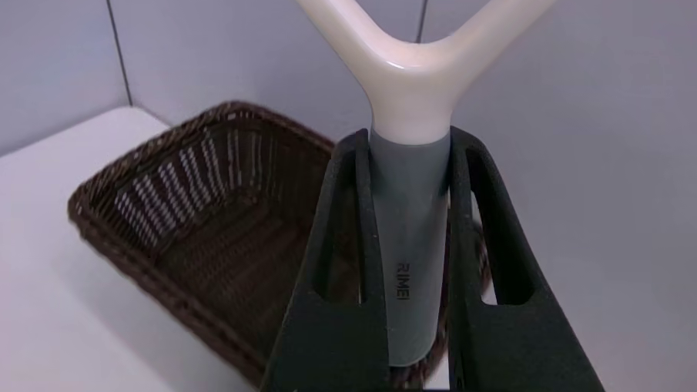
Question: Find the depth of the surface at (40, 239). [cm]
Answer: Looks like 48.3 centimetres.

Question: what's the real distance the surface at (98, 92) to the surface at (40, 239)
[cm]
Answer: Roughly 21.9 centimetres.

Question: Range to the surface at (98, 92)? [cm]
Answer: It's roughly 62.0 centimetres from the lens.

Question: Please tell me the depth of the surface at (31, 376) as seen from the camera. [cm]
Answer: 38.6 centimetres or so.

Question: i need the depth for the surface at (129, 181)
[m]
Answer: Estimated at 0.419 metres.

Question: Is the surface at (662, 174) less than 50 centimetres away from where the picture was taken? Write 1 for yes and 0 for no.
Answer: 1

